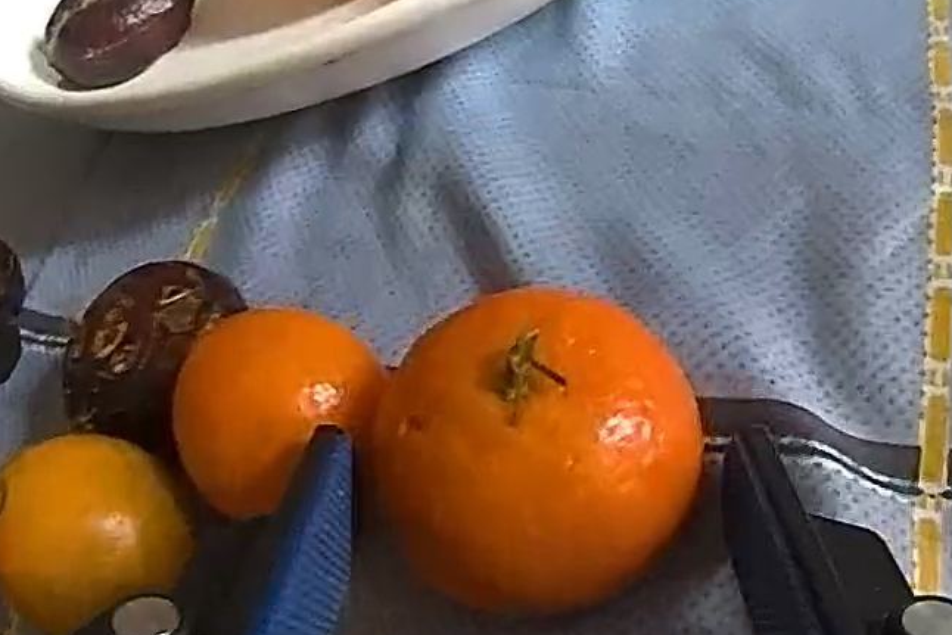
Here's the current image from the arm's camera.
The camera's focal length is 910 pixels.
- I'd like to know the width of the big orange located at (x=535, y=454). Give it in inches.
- 1.7 inches
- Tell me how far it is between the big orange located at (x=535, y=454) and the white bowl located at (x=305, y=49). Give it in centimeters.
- 9.5 centimeters
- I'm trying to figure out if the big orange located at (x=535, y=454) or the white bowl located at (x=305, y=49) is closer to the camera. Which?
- the big orange
